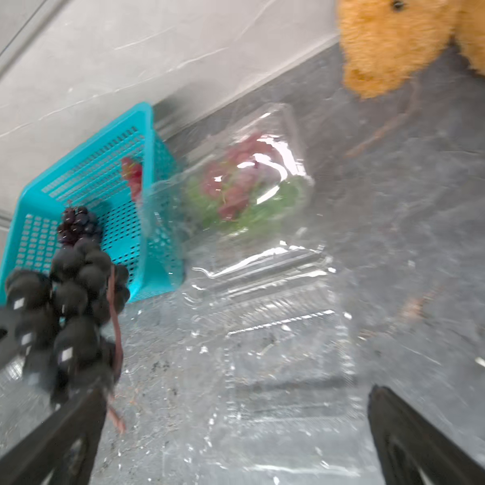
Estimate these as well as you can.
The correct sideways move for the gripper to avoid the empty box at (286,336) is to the left.
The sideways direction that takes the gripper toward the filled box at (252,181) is right.
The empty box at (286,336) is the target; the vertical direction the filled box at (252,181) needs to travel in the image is down.
